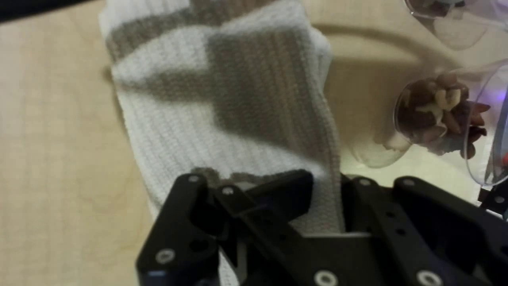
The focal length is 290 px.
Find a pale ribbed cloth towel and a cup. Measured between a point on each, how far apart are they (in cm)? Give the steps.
Pale ribbed cloth towel: at (221, 60), depth ~ 14.5 cm
Cup: at (450, 112), depth ~ 21.7 cm
Gap in the image plane ~ 16.3 cm
Depth gap = 21.7 - 14.5 = 7.2 cm
Distance = sqrt(gap in the image plane**2 + depth gap**2) = sqrt(16.3**2 + 7.2**2) = 17.8 cm
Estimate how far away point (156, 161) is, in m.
0.156
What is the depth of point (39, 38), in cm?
13.4
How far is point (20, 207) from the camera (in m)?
0.148
